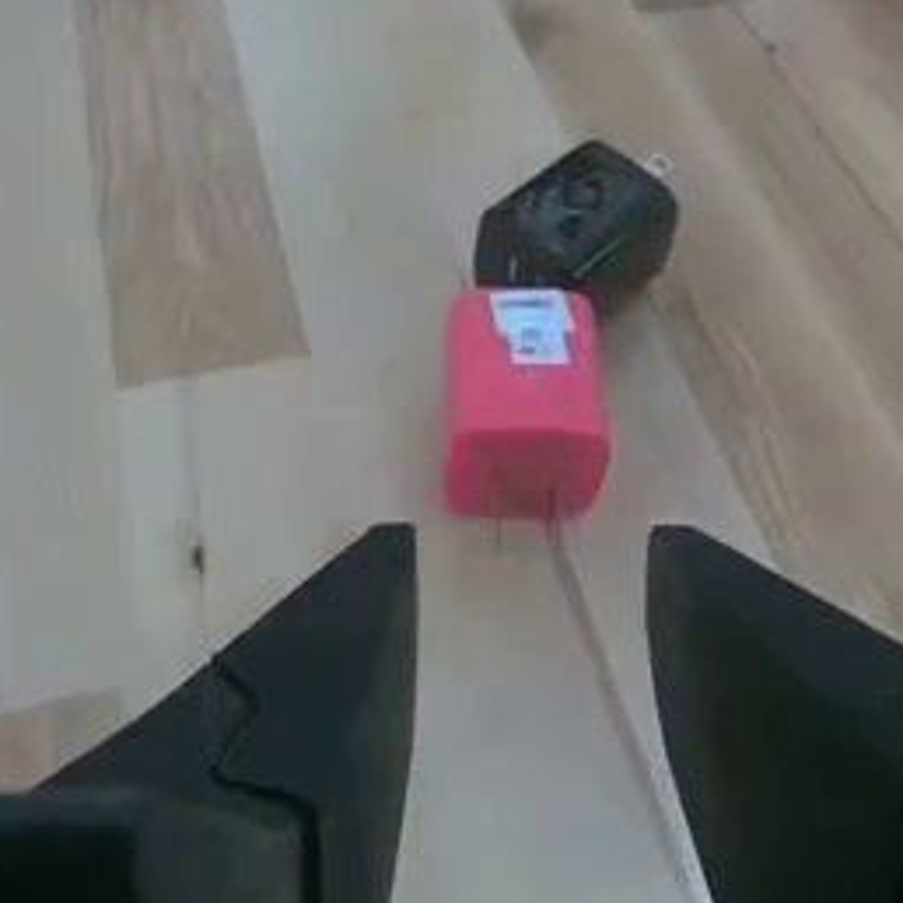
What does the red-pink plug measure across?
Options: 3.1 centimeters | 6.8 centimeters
3.1 centimeters
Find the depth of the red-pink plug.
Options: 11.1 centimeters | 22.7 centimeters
22.7 centimeters
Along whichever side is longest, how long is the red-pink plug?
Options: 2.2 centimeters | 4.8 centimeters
4.8 centimeters
